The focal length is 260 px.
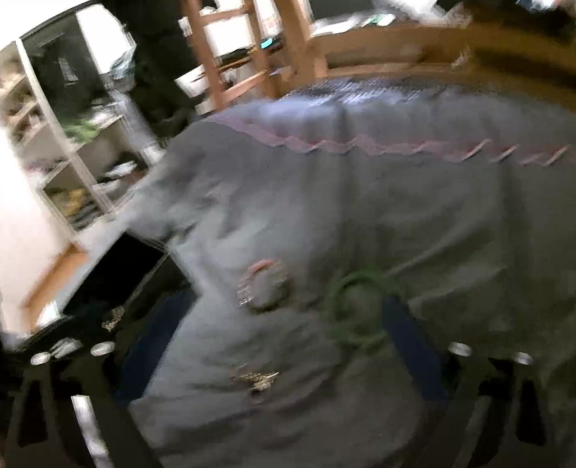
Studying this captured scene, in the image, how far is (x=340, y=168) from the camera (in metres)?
0.363

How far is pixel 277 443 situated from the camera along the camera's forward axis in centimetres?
15.6

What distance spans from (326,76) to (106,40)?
207.2 centimetres

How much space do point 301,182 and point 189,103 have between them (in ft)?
4.191

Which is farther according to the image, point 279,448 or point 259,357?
point 259,357

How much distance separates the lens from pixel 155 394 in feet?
0.671

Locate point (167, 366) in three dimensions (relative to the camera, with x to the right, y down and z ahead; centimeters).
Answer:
(-13.6, 15.3, 24.2)

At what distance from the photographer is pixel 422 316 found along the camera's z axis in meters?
0.184

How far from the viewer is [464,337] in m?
0.159

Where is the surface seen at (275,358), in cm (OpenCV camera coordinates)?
(-1.1, 12.0, 22.6)

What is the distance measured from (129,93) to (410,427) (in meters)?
1.669

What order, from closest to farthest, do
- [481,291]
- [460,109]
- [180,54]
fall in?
[481,291], [460,109], [180,54]

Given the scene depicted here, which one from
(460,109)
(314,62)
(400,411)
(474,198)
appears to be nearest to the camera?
(400,411)

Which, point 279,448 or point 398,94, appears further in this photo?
point 398,94

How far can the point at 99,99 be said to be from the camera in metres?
1.549

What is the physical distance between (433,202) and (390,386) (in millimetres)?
206

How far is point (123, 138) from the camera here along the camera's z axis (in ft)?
6.684

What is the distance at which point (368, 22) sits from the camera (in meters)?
1.129

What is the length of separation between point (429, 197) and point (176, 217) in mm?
363

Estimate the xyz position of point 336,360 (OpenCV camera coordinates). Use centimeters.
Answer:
(4.3, 11.2, 20.5)

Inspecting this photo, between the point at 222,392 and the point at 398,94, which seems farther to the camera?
the point at 398,94

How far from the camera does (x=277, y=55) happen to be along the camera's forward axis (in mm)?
1693

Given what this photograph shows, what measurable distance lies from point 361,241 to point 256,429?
8.38 inches
